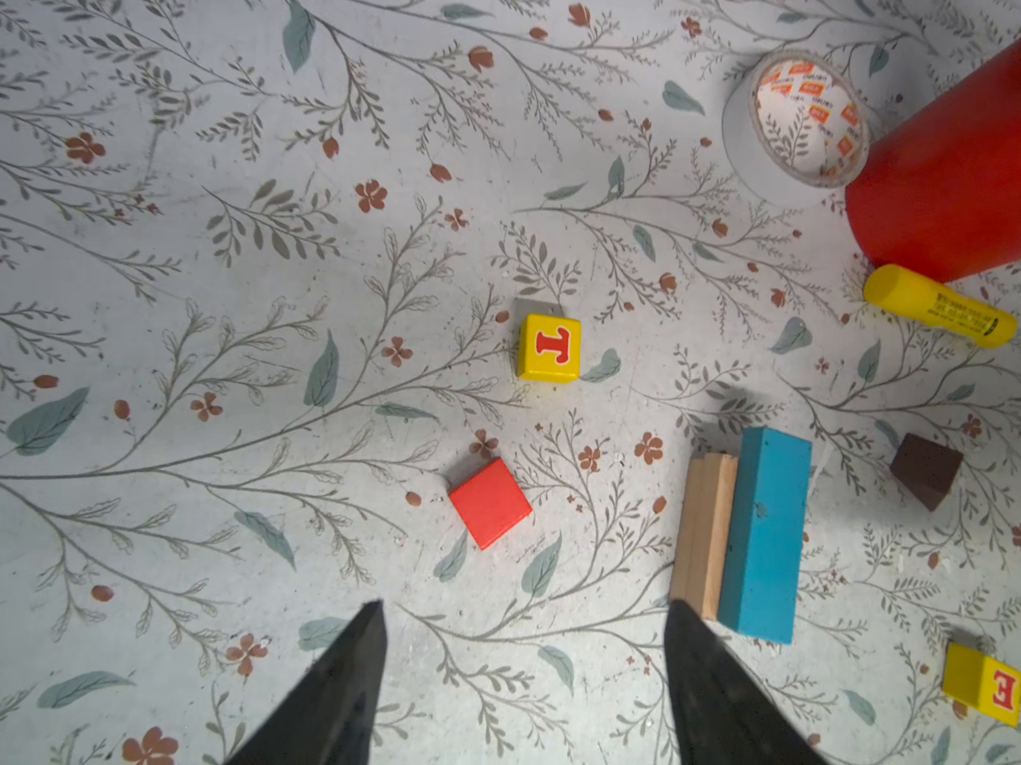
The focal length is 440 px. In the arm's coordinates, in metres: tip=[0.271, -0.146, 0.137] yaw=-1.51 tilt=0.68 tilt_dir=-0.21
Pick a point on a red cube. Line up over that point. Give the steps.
Red cube: at (490, 503)
Going straight down, the gripper lands at: (465, 539)
Gap right in the image ≈ 0.010 m
Gap up in the image ≈ 0.016 m
Image right, in the arm's axes = (cos(yaw), sin(yaw)) = (cos(-1.51), sin(-1.51)) = (0.061, -0.998)
Image up, in the arm's axes = (-sin(yaw), cos(yaw)) = (0.998, 0.061)
Move = gap right × image right + gap up × image up = 0.010 × (0.061, -0.998) + 0.016 × (0.998, 0.061) = (0.017, -0.009) m
Target = tip + move = (0.271, -0.146) + (0.017, -0.009) = (0.288, -0.155) m
Distance to move = √(0.017² + (-0.009)²) = 0.019 m
Lined up before the move (within 0.02 m)? 0.019 < 0.02, so yes
